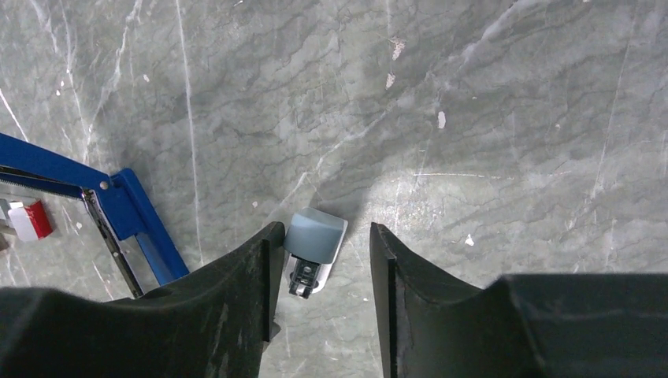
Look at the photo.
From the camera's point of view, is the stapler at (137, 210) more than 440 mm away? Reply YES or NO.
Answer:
NO
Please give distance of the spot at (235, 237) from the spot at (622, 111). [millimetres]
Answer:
around 229 mm
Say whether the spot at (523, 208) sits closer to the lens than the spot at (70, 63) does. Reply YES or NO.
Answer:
YES
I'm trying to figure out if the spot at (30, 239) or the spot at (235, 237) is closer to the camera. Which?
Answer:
the spot at (235, 237)
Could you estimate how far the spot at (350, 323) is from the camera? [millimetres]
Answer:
around 236 mm
